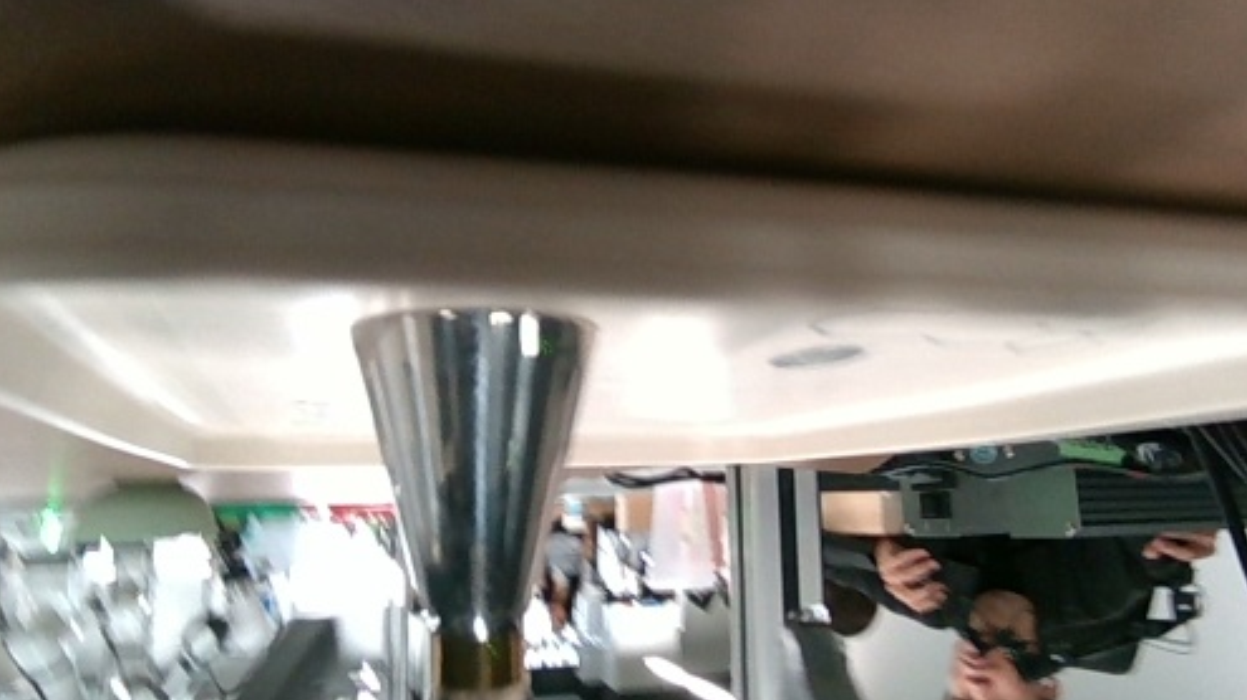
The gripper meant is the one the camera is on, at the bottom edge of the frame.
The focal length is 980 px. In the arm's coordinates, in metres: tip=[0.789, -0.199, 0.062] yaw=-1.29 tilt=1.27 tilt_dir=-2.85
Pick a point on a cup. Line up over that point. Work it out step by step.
Cup: at (469, 469)
Spot straight below the gripper: (544, 338)
Gap right in the image ~ -0.008 m
Gap up in the image ~ 0.040 m (as if seen from straight overhead; perspective puts the point's pixel below the landing spot)
Image right, in the arm's axes = (cos(yaw), sin(yaw)) = (cos(-1.29), sin(-1.29)) = (0.277, -0.961)
Image up, in the arm's axes = (-sin(yaw), cos(yaw)) = (0.961, 0.277)
Move = gap right * image right + gap up * image up = -0.008 * (0.277, -0.961) + 0.040 * (0.961, 0.277) = (0.036, 0.019) m
New position = tip + move = (0.789, -0.199) + (0.036, 0.019) = (0.825, -0.180) m
Length of the move = sqrt(0.036**2 + 0.019**2) = 0.041 m
Lined up before moving (within 0.02 m)? 0.041 >= 0.02, so no
